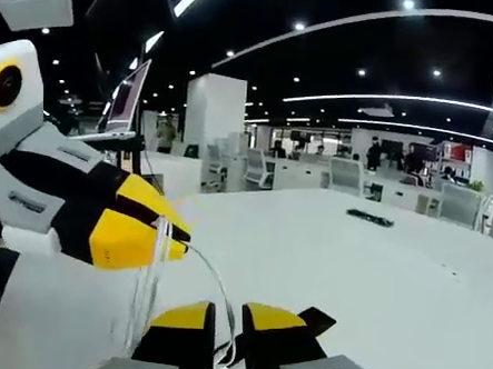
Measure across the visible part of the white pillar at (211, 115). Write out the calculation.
Actual size ≈ 124.2 cm
Endpoints: (186, 113), (244, 119)
Size in pixels = √((244 − 186)² + (119 − 113)²) = 58 px
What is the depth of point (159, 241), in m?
0.115
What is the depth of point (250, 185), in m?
3.670
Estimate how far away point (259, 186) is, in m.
3.396
